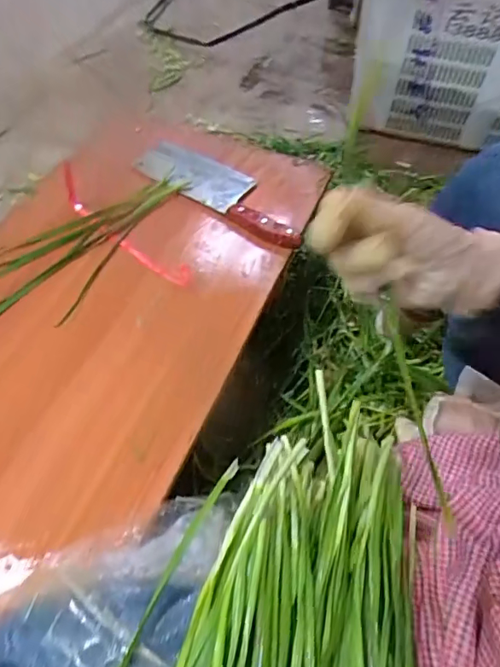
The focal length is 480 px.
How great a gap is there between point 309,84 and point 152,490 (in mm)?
1603

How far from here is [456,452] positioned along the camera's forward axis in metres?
0.458

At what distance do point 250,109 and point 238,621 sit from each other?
152.3 centimetres

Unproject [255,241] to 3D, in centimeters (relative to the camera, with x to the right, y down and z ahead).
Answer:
(0.8, -12.6, 66.8)

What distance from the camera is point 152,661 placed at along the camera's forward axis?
303 millimetres

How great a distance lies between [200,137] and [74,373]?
435 millimetres

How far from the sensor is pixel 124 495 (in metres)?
0.470

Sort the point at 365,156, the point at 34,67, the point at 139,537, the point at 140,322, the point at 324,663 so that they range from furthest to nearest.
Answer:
the point at 34,67 → the point at 365,156 → the point at 140,322 → the point at 139,537 → the point at 324,663

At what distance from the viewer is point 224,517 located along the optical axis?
45.0 cm

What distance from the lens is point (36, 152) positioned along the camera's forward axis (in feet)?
3.944

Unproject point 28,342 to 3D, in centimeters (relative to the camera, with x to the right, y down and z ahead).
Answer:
(-26.0, 1.1, 56.9)

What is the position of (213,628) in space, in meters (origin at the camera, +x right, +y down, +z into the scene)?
(-0.022, 0.182, 0.299)

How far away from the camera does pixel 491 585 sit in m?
0.335

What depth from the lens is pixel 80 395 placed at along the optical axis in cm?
55.3

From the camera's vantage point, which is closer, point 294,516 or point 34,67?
point 294,516

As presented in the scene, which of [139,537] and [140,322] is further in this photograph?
[140,322]

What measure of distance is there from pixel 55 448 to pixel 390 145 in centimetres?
111.5

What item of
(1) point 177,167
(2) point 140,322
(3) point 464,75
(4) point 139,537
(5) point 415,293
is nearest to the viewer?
(5) point 415,293

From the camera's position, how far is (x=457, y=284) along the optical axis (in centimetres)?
33.2

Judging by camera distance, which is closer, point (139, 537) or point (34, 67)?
point (139, 537)

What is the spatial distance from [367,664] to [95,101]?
1.697 m

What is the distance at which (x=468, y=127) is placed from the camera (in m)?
1.171

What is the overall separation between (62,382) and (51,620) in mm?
291
